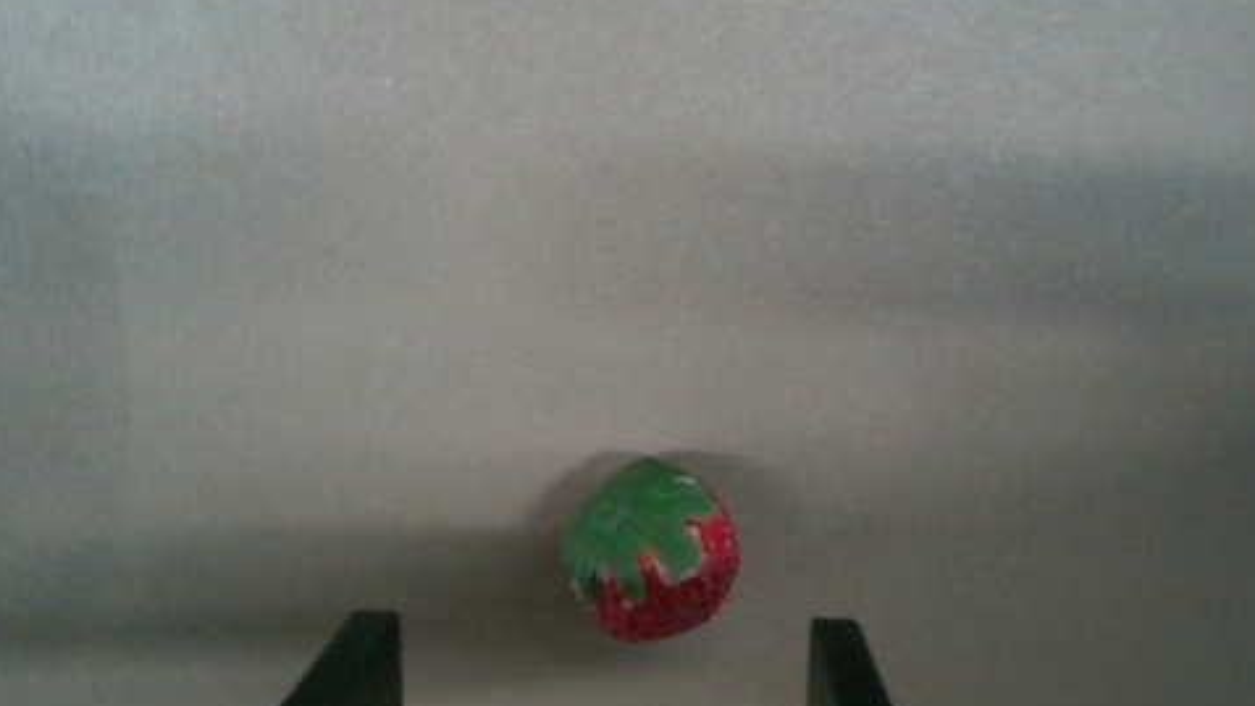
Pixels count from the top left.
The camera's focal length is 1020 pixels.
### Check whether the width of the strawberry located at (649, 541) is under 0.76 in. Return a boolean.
False

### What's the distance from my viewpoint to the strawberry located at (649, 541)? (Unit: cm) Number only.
18.3

